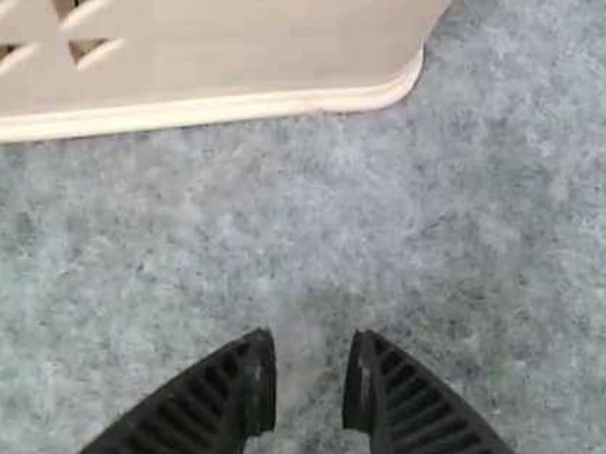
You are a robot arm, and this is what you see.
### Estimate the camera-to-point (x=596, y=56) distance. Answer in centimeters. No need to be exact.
19cm

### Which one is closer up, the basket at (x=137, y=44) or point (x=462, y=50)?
the basket at (x=137, y=44)

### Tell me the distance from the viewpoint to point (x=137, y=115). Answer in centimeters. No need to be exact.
16cm

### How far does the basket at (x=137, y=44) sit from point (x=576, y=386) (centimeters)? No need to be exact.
13cm

